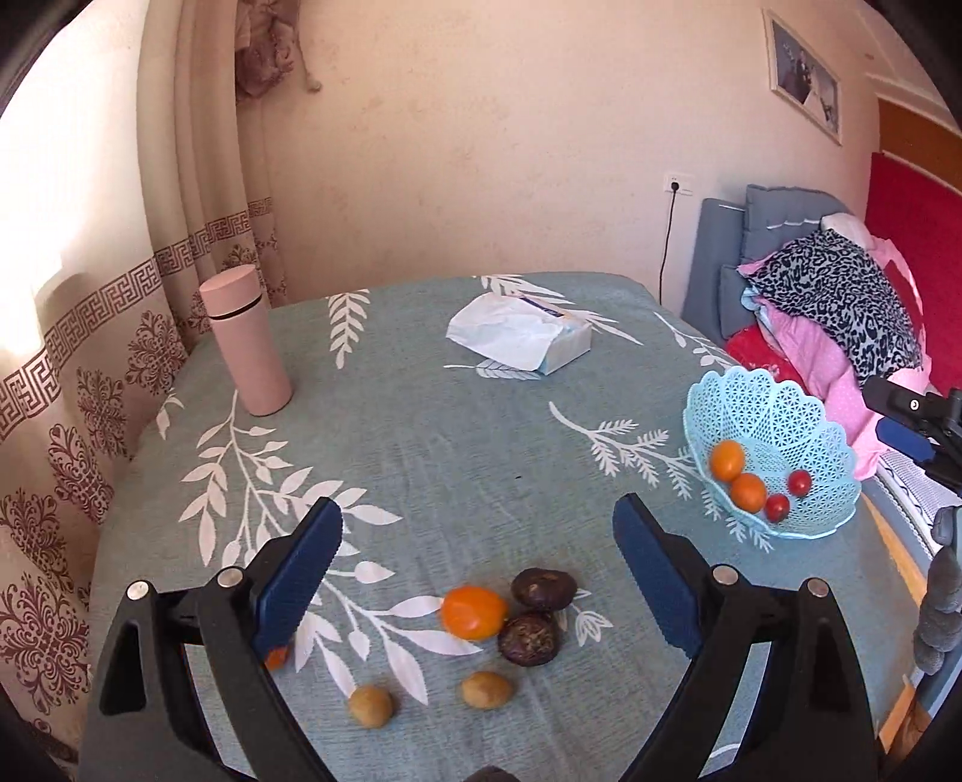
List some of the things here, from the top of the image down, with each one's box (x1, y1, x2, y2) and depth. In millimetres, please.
- gray cushion: [681, 199, 744, 346]; 1283 mm
- pink thermos bottle: [200, 265, 292, 416]; 293 mm
- gray cushion: [718, 265, 755, 340]; 1304 mm
- tissue pack: [446, 292, 592, 375]; 402 mm
- orange fruit: [709, 440, 746, 482]; 278 mm
- orange fruit: [729, 473, 767, 513]; 248 mm
- red cherry tomato: [764, 494, 791, 523]; 240 mm
- dark brown mushroom: [511, 568, 577, 612]; 205 mm
- orange fruit: [440, 585, 509, 641]; 196 mm
- dark brown mushroom: [498, 611, 561, 667]; 188 mm
- small brown fruit: [461, 671, 514, 710]; 162 mm

